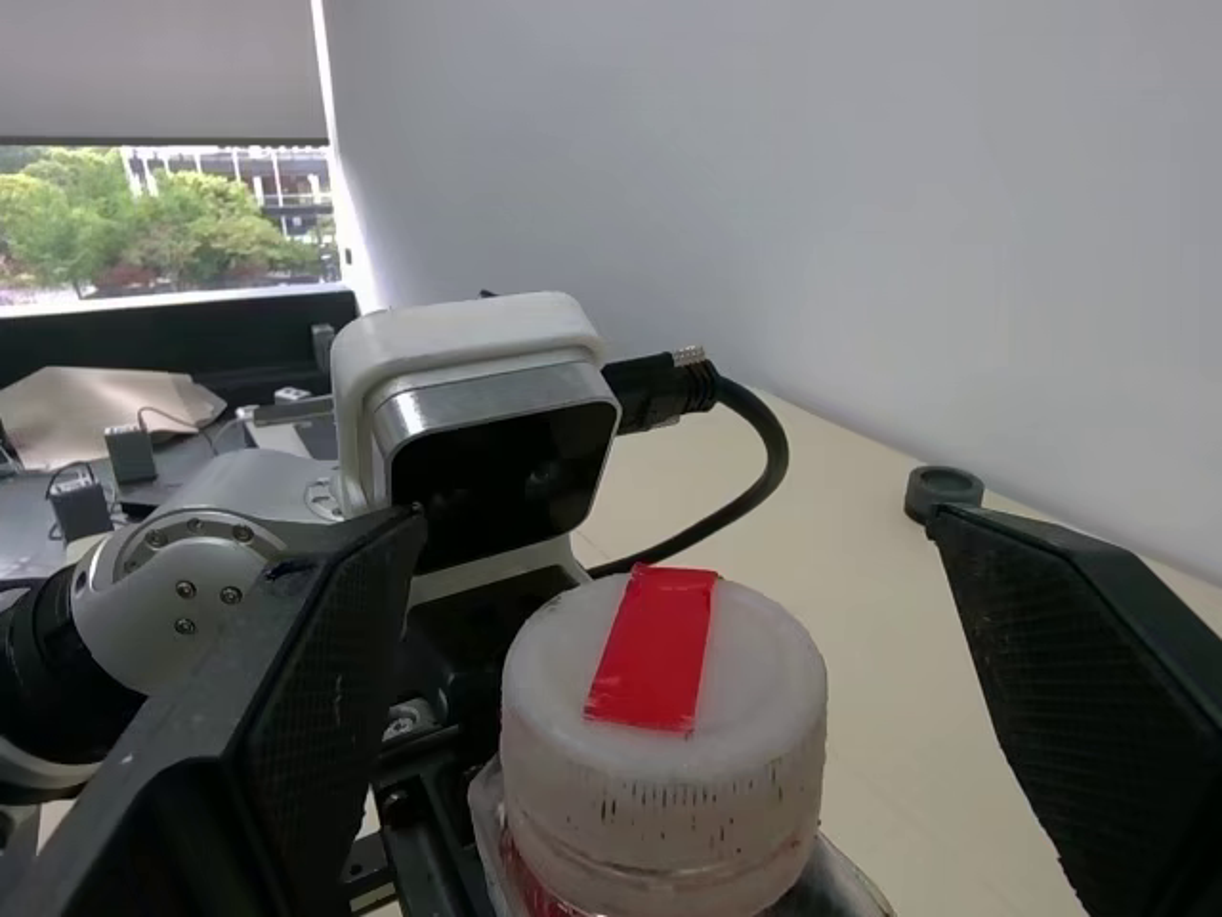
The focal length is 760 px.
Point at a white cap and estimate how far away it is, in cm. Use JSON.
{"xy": [638, 822], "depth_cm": 7.1}
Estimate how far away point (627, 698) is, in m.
0.079
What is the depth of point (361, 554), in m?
0.083
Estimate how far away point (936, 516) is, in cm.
10.4
